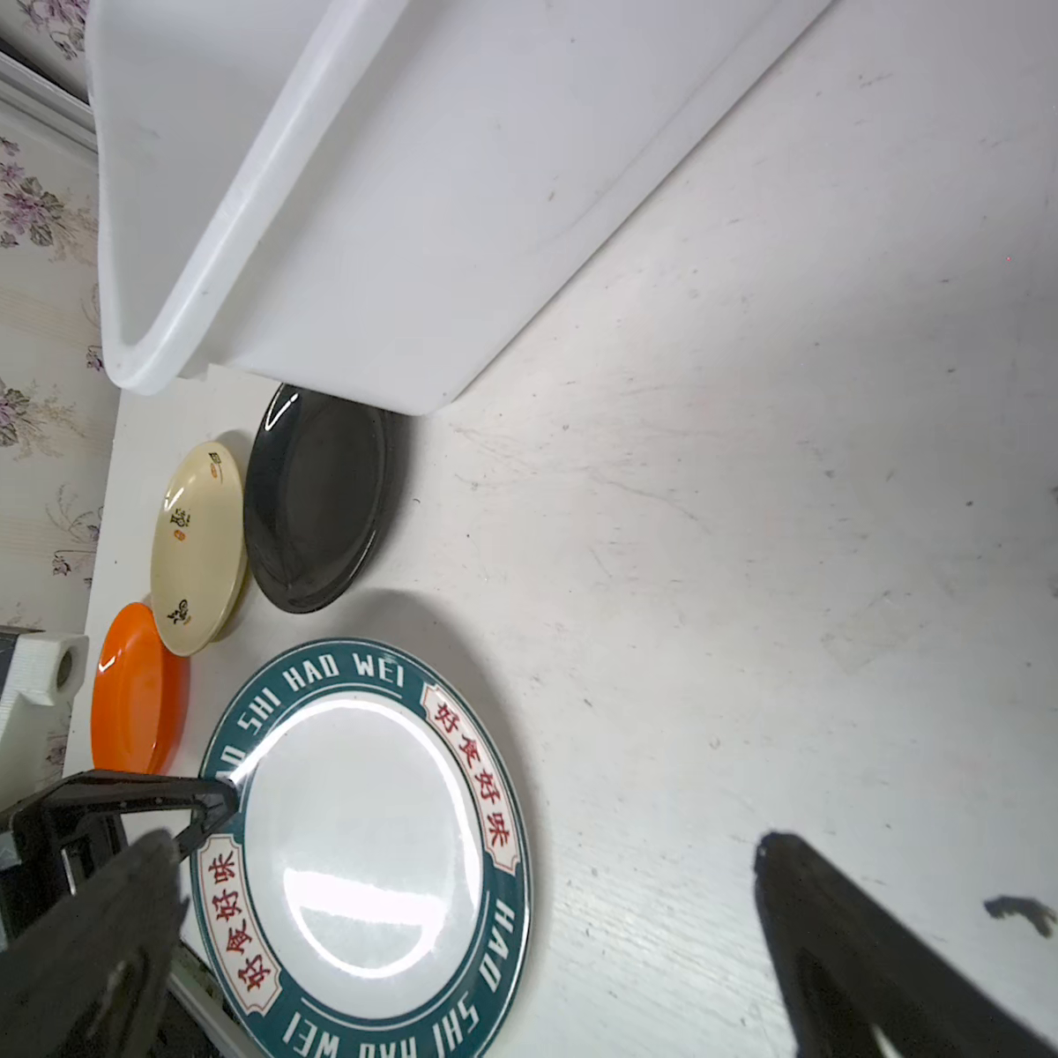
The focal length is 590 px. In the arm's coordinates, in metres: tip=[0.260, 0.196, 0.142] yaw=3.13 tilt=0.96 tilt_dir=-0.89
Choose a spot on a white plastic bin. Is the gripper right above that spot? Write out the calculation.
White plastic bin: pixel (372, 167)
Where the gripper would land: (738, 758)
Gap right in the picture ≈ -0.044 m
Gap up in the picture ≈ 0.158 m
Picture right, in the arm's axes = (cos(yaw), sin(yaw)) = (cos(3.13), sin(3.13)) = (-1.000, 0.012)
Picture up, in the arm's axes = (-sin(yaw), cos(yaw)) = (-0.012, -1.000)
Move = gap right · picture right + gap up · picture up = -0.044 · (-1.000, 0.012) + 0.158 · (-0.012, -1.000) = (0.042, -0.159) m
Target = tip + move = (0.260, 0.196) + (0.042, -0.159) = (0.302, 0.037) m
Length of the move = √(0.042² + (-0.159)²) = 0.164 m
Lined up (within 0.02 m)? 0.164 ≥ 0.02, so no
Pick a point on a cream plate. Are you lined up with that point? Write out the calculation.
Cream plate: pixel (201, 541)
Where the gripper would land: (738, 758)
Gap right in the picture ≈ -0.400 m
Gap up in the picture ≈ 0.120 m
Picture right, in the arm's axes = (cos(yaw), sin(yaw)) = (cos(3.13), sin(3.13)) = (-1.000, 0.012)
Picture up, in the arm's axes = (-sin(yaw), cos(yaw)) = (-0.012, -1.000)
Move = gap right · picture right + gap up · picture up = -0.400 · (-1.000, 0.012) + 0.120 · (-0.012, -1.000) = (0.399, -0.125) m
Target = tip + move = (0.260, 0.196) + (0.399, -0.125) = (0.659, 0.071) m
Length of the move = √(0.399² + (-0.125)²) = 0.418 m
Lined up (within 0.02 m)? 0.418 ≥ 0.02, so no
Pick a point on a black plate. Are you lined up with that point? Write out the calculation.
Black plate: pixel (324, 457)
Where the gripper would land: (738, 758)
Gap right in the picture ≈ -0.230 m
Gap up in the picture ≈ 0.147 m
Picture right, in the arm's axes = (cos(yaw), sin(yaw)) = (cos(3.13), sin(3.13)) = (-1.000, 0.012)
Picture up, in the arm's axes = (-sin(yaw), cos(yaw)) = (-0.012, -1.000)
Move = gap right · picture right + gap up · picture up = -0.230 · (-1.000, 0.012) + 0.147 · (-0.012, -1.000) = (0.228, -0.150) m
Target = tip + move = (0.260, 0.196) + (0.228, -0.150) = (0.488, 0.046) m
Length of the move = √(0.228² + (-0.150)²) = 0.273 m
Lined up (within 0.02 m)? 0.273 ≥ 0.02, so no
